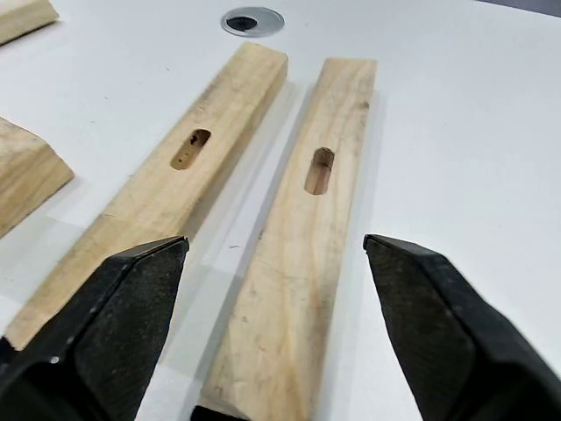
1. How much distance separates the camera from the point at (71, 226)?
136mm
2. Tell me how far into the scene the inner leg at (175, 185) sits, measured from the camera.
124mm
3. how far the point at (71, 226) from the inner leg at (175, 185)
62mm
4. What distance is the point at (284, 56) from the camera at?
186mm
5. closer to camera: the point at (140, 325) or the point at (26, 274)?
the point at (140, 325)
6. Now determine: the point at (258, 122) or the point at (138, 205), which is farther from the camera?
the point at (258, 122)
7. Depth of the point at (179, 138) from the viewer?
141mm
